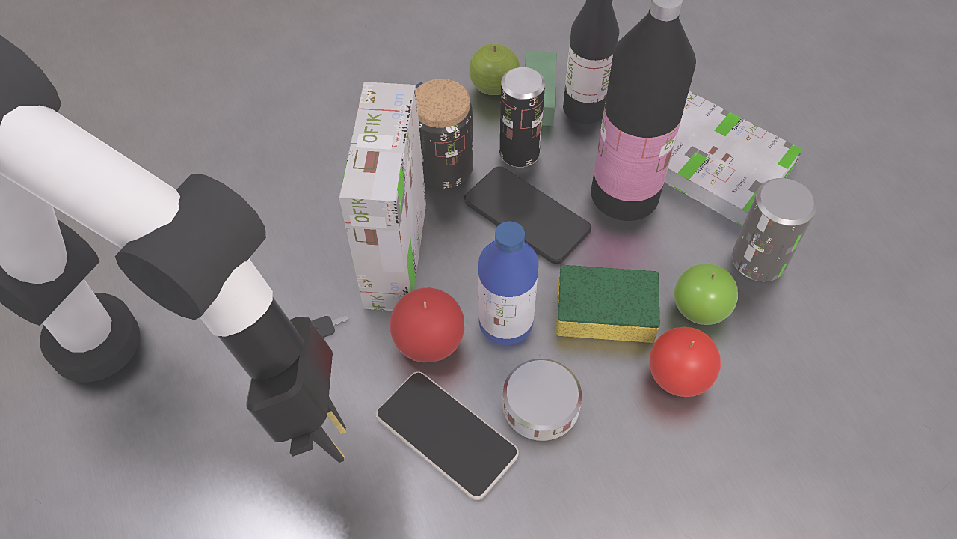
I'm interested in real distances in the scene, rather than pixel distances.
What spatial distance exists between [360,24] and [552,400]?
2.221 ft

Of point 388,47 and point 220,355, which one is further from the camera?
point 388,47

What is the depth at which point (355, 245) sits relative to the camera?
0.933 metres

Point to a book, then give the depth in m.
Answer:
(725,158), 1.130 m

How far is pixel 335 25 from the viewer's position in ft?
4.303

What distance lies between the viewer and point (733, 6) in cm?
133.1

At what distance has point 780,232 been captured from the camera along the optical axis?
3.196 ft

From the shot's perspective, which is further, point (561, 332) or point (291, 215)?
point (291, 215)

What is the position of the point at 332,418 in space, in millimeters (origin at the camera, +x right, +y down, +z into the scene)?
(-137, 139, 826)

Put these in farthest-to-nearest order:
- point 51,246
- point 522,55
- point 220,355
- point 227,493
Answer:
point 522,55
point 220,355
point 227,493
point 51,246

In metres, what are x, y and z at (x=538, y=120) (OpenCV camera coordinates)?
(0.075, -0.184, 1.096)

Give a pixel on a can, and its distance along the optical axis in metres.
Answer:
(773, 229), 0.974 metres

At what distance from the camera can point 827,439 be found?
950mm

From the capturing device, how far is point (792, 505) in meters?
0.911

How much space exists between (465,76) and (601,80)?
0.213m

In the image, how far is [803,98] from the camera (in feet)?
4.023

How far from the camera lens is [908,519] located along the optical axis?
35.52 inches

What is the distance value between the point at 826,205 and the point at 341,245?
616 millimetres

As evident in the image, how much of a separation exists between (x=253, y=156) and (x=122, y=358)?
1.068 feet
